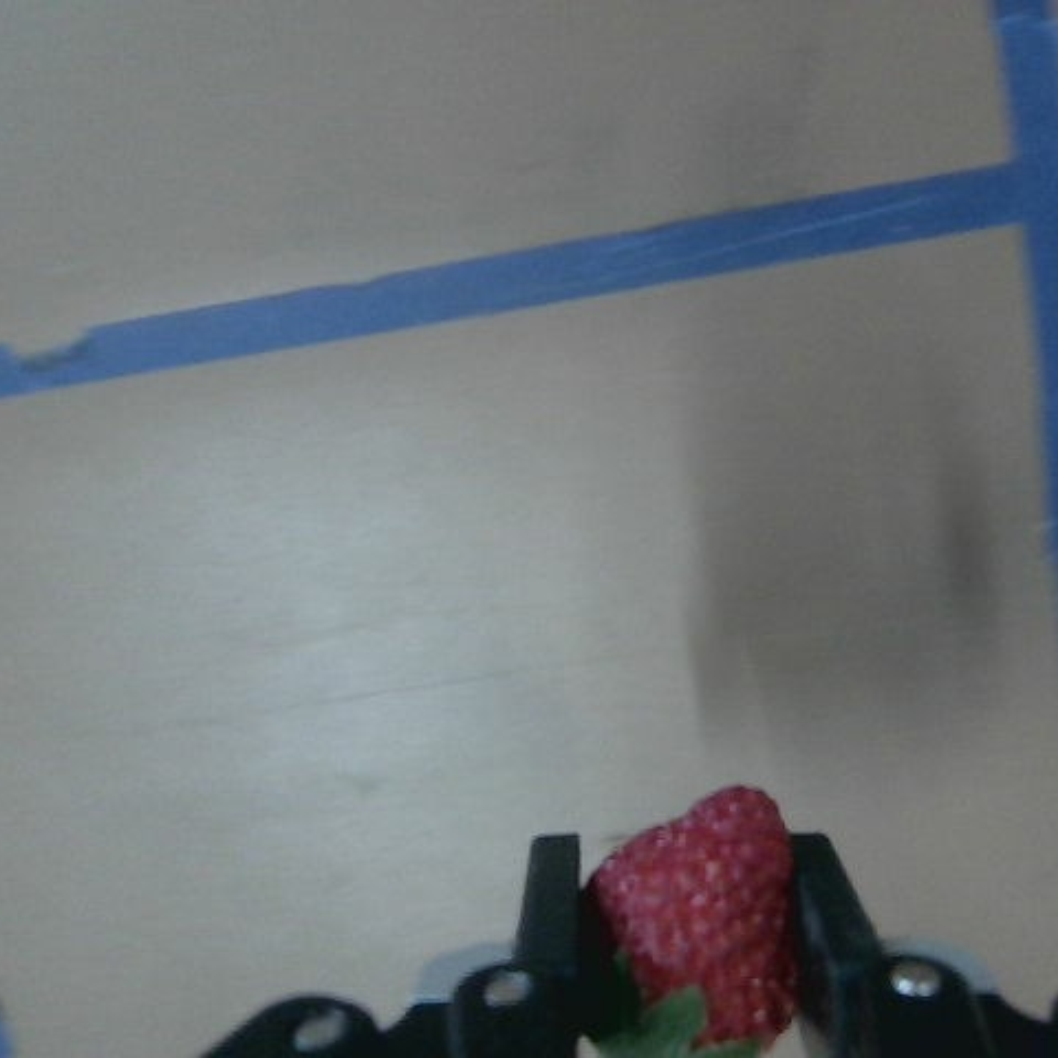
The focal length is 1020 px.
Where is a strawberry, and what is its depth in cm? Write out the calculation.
Position in the image: (691, 898)
Edge pixels: (631, 971), (788, 896)
Apparent size = √((788 − 631)² + (971 − 896)²) = 174 px
Physical size ≈ 2.3 cm
Depth = focal length × physical size / apparent size = 1020 × 2.3 / 174 = 13.5 cm
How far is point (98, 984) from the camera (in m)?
0.225
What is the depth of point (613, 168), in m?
0.177
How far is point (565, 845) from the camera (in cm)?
15.4
